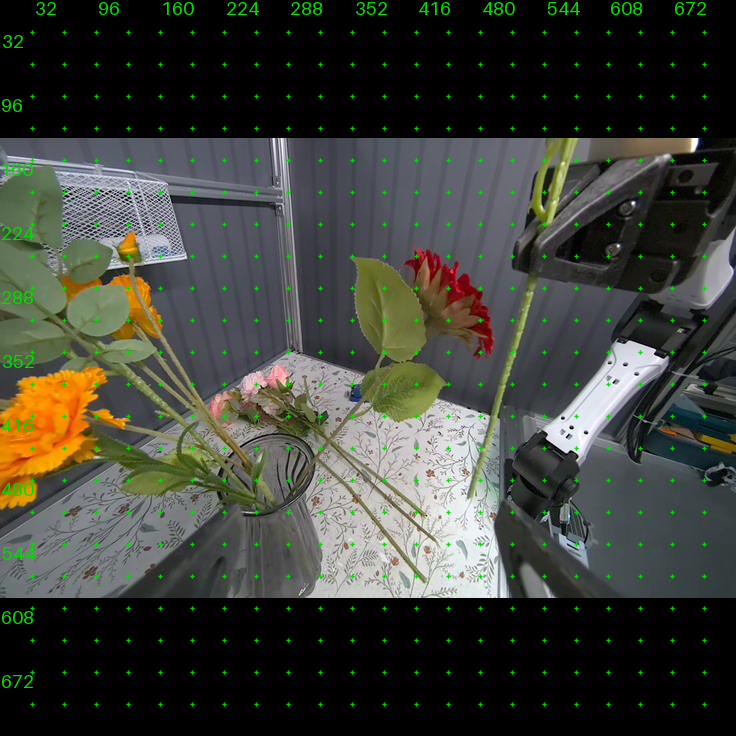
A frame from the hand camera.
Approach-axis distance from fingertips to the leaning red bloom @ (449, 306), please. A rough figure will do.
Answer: 5 inches
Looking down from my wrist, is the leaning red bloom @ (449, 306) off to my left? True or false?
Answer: false
